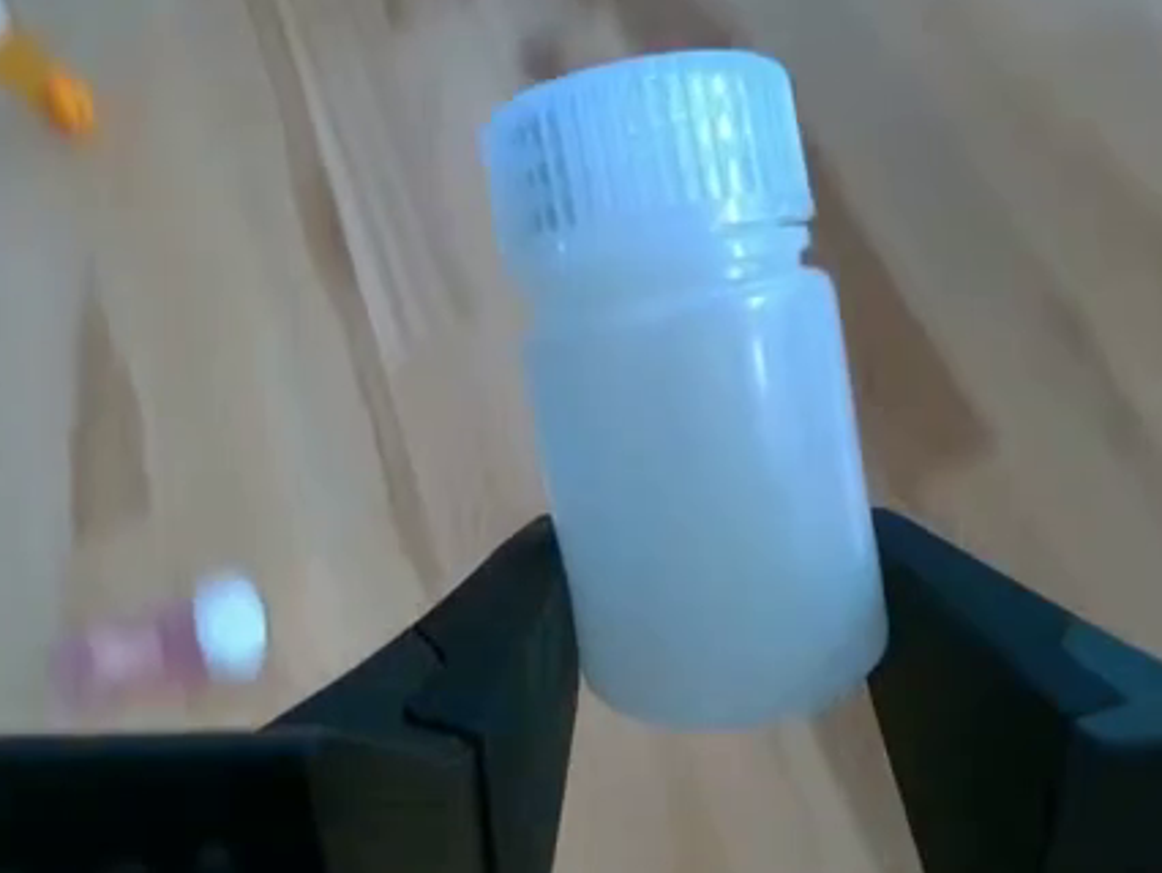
What's the white bottle's width (centimeters)? A rough figure will do. Number only.
Answer:
3
what is distance of the white bottle to the camera
I need it in centimeters. A rough figure will do. Number only.
Answer:
8
Longest side of the white bottle — how long (centimeters)? A rough figure will do. Number only.
Answer:
6
